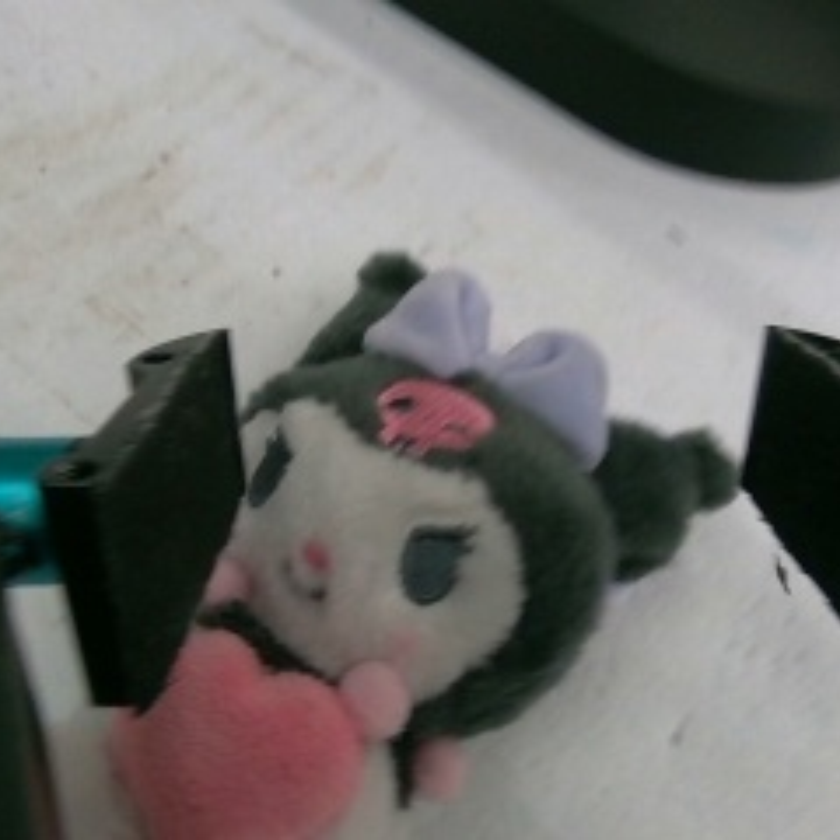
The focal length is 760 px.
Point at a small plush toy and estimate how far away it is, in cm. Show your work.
Position in the image: (456, 502)
Edge pixels: (250, 481), (518, 712)
Size in pixels = √((518 − 250)² + (712 − 481)²) = 354 px
Actual size ≈ 5.5 cm
Distance from the camera = focal length × actual size ÷ size in pixels = 760 × 5.5 ÷ 354 = 11.8 cm
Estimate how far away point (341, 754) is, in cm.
10.9
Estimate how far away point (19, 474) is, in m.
0.081
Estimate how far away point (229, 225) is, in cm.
19.2
